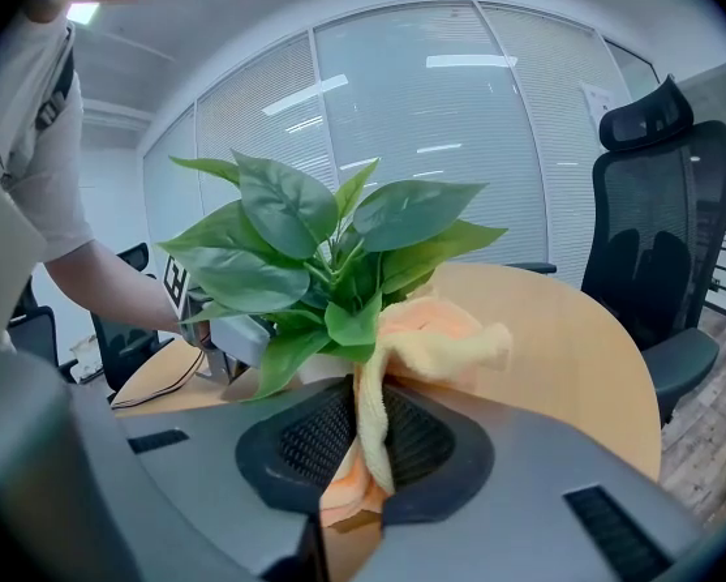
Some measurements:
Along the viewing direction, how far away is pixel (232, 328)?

around 12.2 cm

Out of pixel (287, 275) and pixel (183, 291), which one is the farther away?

pixel (183, 291)

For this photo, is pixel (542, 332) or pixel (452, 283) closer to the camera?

pixel (542, 332)

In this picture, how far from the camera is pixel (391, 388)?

around 7.7 cm

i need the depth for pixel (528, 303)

around 30.1 cm

